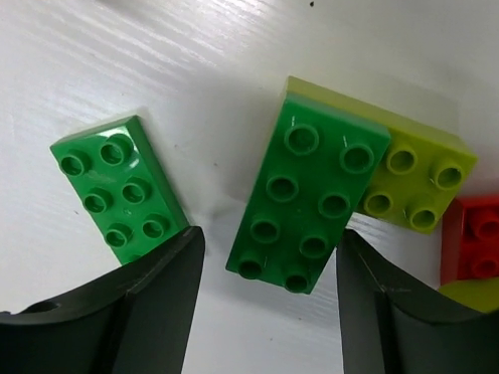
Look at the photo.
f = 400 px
Question: Moving a pointer rightward across the image, is the yellow-green lego located at <424, 175> reached after the lighter green lego located at <117, 190>?
A: no
B: yes
Answer: B

Question: Which direction, left or right as seen in the image, should the yellow-green lego located at <424, 175> be nudged to get it closer to the lighter green lego located at <117, 190>?
A: right
B: left
Answer: B

Question: In which direction, right or left, would the red lego located at <498, 235> travel across the frame if it were brought toward the middle?
A: left
B: right
Answer: A

Question: Suppose this photo were printed on window glass so it reads correctly from indoors. Seen from indoors, is the red lego located at <498, 235> to the left or right of the dark green lego located at <298, 194>?
A: right
B: left
Answer: A

